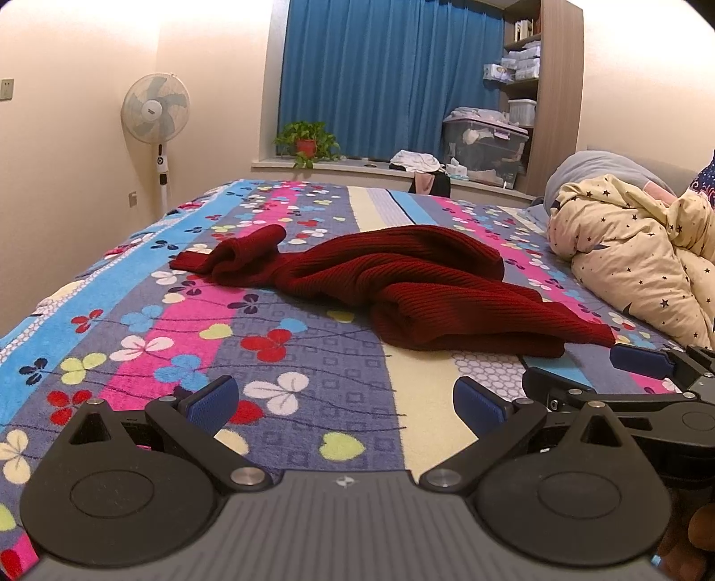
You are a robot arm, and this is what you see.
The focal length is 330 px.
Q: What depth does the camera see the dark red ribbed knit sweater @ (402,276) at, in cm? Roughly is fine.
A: 44 cm.
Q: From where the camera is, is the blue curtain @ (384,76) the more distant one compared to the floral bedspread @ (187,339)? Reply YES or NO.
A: YES.
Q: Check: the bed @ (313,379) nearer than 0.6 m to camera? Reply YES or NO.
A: YES.
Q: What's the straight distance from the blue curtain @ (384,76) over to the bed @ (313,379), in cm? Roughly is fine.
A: 268 cm.
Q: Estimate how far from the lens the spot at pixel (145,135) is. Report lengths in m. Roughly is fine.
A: 1.54 m.
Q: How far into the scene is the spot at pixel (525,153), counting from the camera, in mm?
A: 2045 mm.
